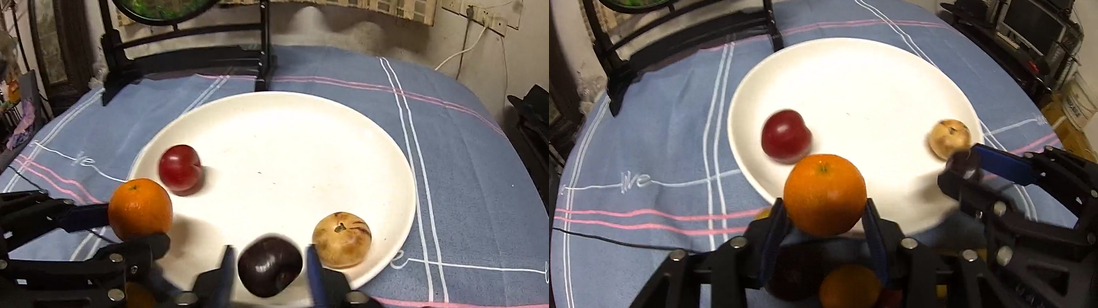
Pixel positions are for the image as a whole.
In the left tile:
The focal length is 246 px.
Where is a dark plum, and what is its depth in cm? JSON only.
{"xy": [269, 265], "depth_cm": 10.7}
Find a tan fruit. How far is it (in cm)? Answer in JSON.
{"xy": [341, 239], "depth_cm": 15.0}
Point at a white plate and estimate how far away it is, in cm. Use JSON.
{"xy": [395, 153], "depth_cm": 21.2}
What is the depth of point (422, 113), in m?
0.292
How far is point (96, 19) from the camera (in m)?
0.909
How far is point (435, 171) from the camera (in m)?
0.222
